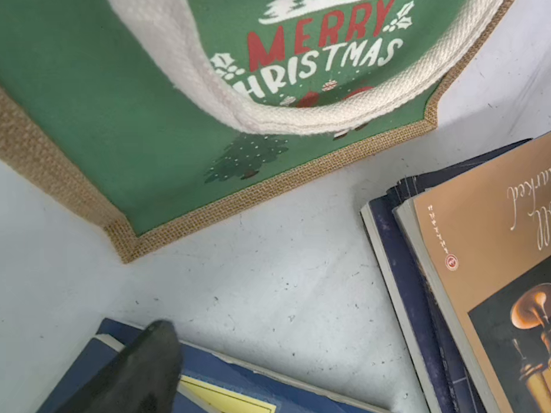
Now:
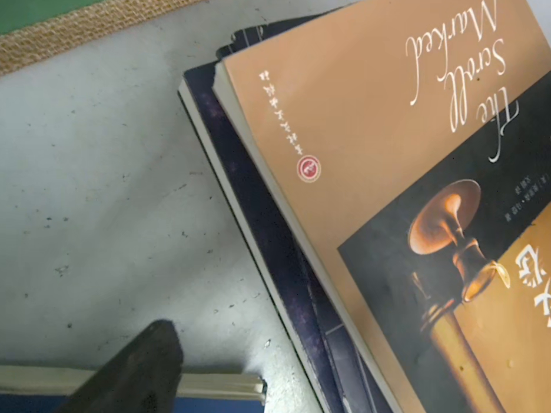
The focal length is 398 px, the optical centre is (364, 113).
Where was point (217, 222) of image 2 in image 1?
[376, 301]
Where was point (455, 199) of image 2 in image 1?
[542, 295]
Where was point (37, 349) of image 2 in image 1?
[278, 364]
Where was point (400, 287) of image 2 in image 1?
[505, 346]
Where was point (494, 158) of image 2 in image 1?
out of view
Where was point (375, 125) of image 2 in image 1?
[488, 241]
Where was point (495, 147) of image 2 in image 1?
out of view
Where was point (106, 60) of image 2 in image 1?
[319, 190]
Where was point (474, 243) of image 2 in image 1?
out of view
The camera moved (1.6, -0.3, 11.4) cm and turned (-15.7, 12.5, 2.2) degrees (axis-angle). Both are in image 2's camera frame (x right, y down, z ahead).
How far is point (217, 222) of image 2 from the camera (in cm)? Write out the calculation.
In image 1: (376, 301)
Lens distortion: small, but non-square pixels can throw off triangulation
Depth by eye ≈ 18.4 cm
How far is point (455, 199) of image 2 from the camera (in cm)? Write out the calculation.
In image 1: (542, 295)
Lens distortion: small, but non-square pixels can throw off triangulation
Depth by eye ≈ 15.0 cm
